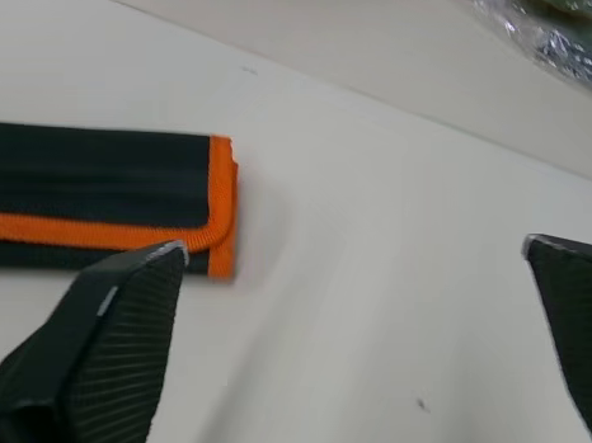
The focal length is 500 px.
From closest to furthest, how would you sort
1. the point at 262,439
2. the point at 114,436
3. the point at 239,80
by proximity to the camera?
the point at 114,436 < the point at 262,439 < the point at 239,80

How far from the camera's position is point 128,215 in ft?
0.641

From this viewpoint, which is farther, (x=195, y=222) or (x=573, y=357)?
(x=195, y=222)

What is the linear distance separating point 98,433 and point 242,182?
0.596 feet

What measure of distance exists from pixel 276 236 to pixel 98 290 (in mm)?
151

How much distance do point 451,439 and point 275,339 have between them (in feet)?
0.228

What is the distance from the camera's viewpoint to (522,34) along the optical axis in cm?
43.7

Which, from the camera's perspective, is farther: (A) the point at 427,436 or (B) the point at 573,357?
(A) the point at 427,436

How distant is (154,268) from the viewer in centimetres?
8.5

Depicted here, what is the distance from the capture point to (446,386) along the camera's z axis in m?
0.177

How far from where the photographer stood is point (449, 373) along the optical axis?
0.181m

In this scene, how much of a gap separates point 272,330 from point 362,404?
4.2 centimetres

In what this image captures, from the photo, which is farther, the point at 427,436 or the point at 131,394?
the point at 427,436

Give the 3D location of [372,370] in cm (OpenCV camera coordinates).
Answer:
(2.8, 5.4, 18.1)

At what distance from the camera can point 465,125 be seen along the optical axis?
0.324 metres

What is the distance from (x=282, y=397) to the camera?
0.554ft

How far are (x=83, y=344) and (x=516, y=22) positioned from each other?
49.0 cm

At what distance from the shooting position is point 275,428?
161 mm

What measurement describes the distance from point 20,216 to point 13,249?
1.3 cm

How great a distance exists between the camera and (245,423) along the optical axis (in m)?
0.161

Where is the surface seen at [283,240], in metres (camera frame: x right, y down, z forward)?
(-0.005, 0.008, 0.219)

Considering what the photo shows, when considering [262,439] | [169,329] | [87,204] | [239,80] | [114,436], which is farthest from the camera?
[239,80]

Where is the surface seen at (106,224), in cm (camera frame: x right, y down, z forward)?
(-7.2, 0.1, 19.1)
